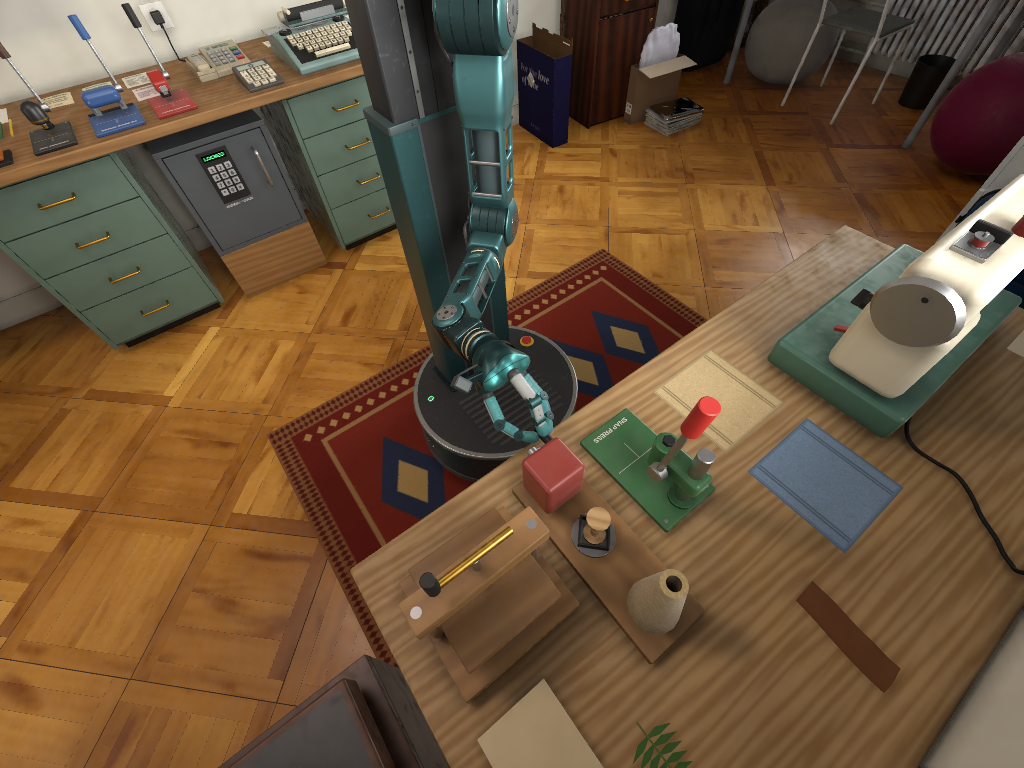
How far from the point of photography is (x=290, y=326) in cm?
204.0

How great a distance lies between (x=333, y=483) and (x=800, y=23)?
12.577 ft

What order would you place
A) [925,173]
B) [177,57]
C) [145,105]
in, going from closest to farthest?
[145,105] → [177,57] → [925,173]

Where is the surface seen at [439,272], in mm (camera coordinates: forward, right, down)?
(1126, -178, -273)

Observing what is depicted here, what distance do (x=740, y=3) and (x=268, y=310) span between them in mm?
3807

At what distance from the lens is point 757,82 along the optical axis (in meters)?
3.31

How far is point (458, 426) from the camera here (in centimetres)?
139.4

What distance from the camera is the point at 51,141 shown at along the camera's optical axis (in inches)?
57.66

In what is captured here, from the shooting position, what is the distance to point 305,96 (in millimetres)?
1770

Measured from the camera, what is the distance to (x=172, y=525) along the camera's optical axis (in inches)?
59.52

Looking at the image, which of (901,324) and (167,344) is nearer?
(901,324)

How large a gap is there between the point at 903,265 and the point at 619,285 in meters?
1.24

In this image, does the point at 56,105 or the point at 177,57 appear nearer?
the point at 56,105

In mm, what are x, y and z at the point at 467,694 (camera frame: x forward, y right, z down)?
(550, -53, 371)

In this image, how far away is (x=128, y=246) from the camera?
1729 mm

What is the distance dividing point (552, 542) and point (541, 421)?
17.6cm

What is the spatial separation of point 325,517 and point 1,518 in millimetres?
1119

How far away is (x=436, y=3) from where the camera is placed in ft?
2.04

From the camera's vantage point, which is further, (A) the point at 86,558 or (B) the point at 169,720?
(A) the point at 86,558

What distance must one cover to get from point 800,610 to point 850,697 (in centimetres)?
9.8

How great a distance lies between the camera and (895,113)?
2.95 meters

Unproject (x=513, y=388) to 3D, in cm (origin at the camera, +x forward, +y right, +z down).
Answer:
(147.0, 0.5, 1.4)

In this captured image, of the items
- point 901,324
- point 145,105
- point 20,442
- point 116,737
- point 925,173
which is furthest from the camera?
point 925,173
